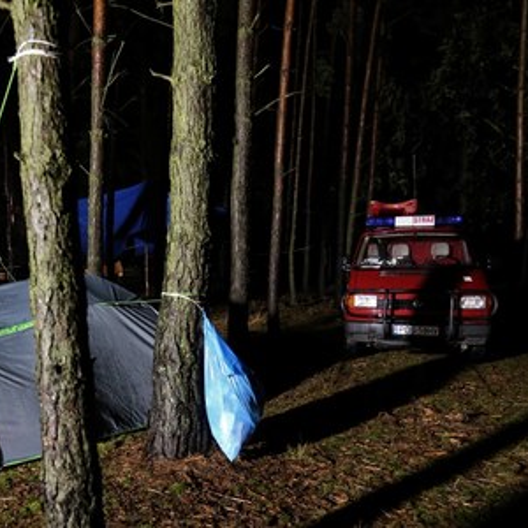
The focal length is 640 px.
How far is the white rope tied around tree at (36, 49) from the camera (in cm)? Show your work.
Opposite edges: (8, 59), (58, 53)
Physical size ≈ 24.3 cm
Size in pixels = √((58 − 8)² + (59 − 53)²) = 50 px
Depth = focal length × physical size ÷ size in pixels = 640 × 24.3 ÷ 50 = 311.0 cm
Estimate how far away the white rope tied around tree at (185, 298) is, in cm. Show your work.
Opposite edges: (161, 293), (205, 309)
Physical size ≈ 37.4 cm
Size in pixels = √((205 − 161)² + (309 − 293)²) = 47 px
Depth = focal length × physical size ÷ size in pixels = 640 × 37.4 ÷ 47 = 509.3 cm
